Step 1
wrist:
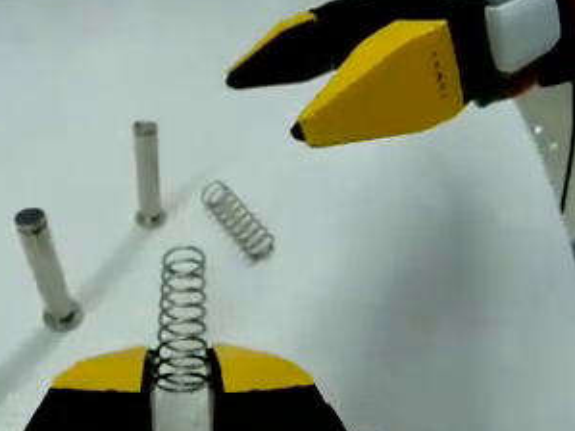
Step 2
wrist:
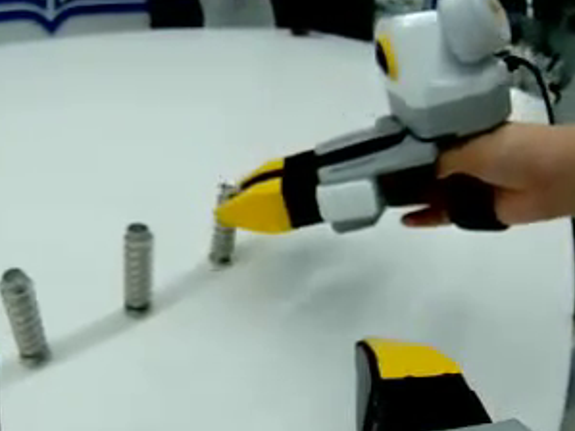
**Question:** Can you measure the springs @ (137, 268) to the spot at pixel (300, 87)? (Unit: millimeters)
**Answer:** 609 mm

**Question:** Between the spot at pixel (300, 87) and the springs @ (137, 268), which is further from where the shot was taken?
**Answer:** the spot at pixel (300, 87)

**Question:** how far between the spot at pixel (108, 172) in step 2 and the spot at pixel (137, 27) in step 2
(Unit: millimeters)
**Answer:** 2430 mm

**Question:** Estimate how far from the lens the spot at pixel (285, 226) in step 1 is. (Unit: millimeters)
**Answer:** 226 mm

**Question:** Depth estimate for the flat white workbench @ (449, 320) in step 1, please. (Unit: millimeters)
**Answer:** 188 mm

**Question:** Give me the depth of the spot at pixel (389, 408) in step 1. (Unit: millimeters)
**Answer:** 149 mm

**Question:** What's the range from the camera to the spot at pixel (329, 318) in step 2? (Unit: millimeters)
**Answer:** 250 mm

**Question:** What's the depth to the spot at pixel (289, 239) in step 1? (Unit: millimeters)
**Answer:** 218 mm

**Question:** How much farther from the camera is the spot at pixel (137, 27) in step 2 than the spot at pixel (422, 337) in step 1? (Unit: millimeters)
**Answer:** 2141 mm

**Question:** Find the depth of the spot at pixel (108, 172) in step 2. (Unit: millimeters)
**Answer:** 346 mm

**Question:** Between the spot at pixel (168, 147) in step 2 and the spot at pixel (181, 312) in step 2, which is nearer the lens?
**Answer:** the spot at pixel (181, 312) in step 2

